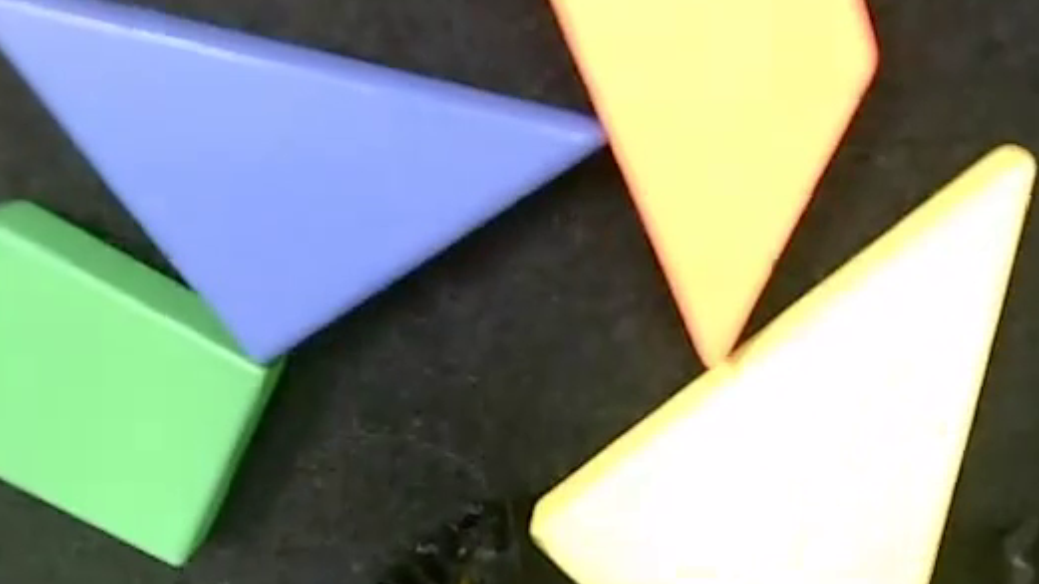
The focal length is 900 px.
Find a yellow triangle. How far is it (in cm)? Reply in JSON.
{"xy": [800, 519], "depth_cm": 12.2}
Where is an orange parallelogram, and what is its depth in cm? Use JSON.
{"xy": [710, 80], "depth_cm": 9.2}
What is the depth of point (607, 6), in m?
0.088
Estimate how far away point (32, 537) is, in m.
0.136
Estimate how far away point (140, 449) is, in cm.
11.7
